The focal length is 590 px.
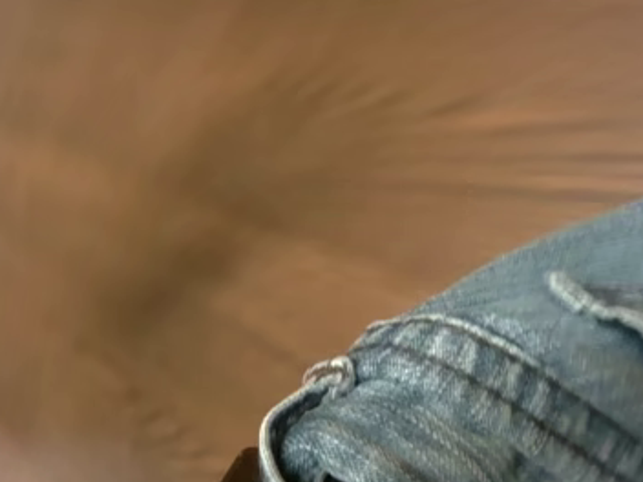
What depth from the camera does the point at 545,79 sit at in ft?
1.177

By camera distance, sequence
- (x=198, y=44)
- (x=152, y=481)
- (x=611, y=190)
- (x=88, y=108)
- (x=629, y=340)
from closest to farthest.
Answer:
1. (x=629, y=340)
2. (x=611, y=190)
3. (x=152, y=481)
4. (x=198, y=44)
5. (x=88, y=108)

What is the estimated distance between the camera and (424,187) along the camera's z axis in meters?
0.383

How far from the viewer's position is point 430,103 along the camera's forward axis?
0.398m

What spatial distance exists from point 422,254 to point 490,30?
0.497ft

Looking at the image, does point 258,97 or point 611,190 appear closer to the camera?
point 611,190

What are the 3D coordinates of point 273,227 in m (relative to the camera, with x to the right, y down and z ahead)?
(-0.037, -0.010, 0.447)

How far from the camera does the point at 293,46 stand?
1.602 ft

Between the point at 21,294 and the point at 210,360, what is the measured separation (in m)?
0.305

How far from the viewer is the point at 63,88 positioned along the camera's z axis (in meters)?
0.694

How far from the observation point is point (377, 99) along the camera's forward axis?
424 millimetres

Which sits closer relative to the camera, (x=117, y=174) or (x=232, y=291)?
(x=232, y=291)

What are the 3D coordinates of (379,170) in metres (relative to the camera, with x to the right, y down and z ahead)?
(0.038, -0.047, 0.407)

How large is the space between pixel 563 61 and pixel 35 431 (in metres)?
0.538

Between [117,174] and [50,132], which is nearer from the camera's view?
[117,174]

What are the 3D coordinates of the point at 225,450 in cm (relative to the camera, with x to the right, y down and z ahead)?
(-6.8, 14.9, 41.2)

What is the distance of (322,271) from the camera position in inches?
16.10

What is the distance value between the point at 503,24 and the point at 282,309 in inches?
9.30

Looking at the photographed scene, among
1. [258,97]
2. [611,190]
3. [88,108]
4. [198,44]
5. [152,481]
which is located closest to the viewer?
[611,190]

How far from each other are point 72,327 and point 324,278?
0.946ft

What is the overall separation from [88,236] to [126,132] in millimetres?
112

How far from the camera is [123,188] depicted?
22.39 inches

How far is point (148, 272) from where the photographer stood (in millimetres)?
513
